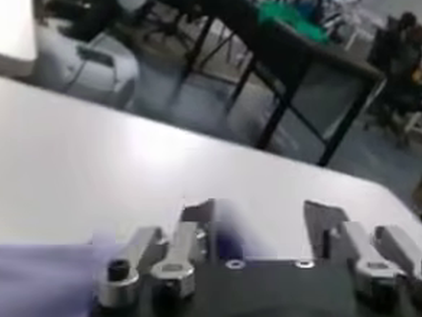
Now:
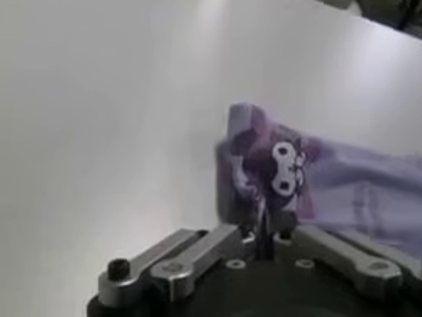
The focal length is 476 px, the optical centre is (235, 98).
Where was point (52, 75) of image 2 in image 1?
out of view
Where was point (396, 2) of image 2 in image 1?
[181, 53]
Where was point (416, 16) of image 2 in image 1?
[198, 67]
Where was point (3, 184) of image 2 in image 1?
out of view
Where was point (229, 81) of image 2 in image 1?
out of view
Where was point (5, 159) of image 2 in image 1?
out of view
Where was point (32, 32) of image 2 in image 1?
out of view
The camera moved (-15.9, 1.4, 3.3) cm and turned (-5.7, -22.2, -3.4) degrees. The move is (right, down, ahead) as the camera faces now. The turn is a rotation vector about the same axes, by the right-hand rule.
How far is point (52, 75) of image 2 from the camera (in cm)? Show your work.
Same point in image 1: out of view, so can't triangulate
Depth by eye ≈ 27.8 cm
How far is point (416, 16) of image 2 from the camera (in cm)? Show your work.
Same point in image 1: (198, 67)
Lens distortion: small
Corrected for the turn = (198, 67) rotated by (5.7, 22.2, 3.4) degrees = (392, 19)
Shift in x = 392 - 416 = -24 px
Pixels from centre = 392 - 235 = 157 px
Depth = (focal length · move right - pixels from centre · move ahead) / shift = (476 · (-15.9) - 157 · 3.3) / (-24) = (-7568.4 - 518.1) / (-24) = -8086.5 / (-24) = 336.9 cm
